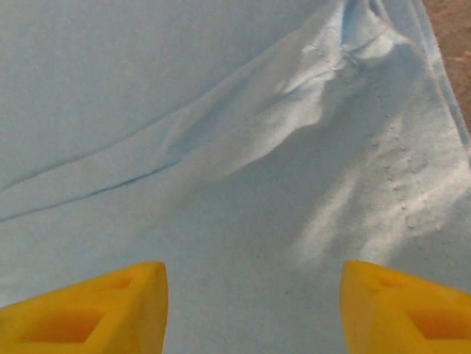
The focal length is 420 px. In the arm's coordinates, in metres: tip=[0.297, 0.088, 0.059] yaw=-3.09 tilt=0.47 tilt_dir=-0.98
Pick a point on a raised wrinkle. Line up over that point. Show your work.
Raised wrinkle: pixel (334, 63)
Spot straight below the gripper: (288, 224)
Gap right in the picture ≈ 0.015 m
Gap up in the picture ≈ 0.051 m
Picture right, in the arm's axes = (cos(yaw), sin(yaw)) = (cos(-3.09), sin(-3.09)) = (-0.999, -0.052)
Picture up, in the arm's axes = (-sin(yaw), cos(yaw)) = (0.052, -0.999)
Move = gap right * picture right + gap up * picture up = 0.015 * (-0.999, -0.052) + 0.051 * (0.052, -0.999) = (-0.012, -0.052) m
New position = tip + move = (0.297, 0.088) + (-0.012, -0.052) = (0.285, 0.036) m
Length of the move = sqrt((-0.012)^2 + (-0.052)^2) = 0.053 m
Lined up before moving (within 0.02 m)? 0.053 >= 0.02, so no
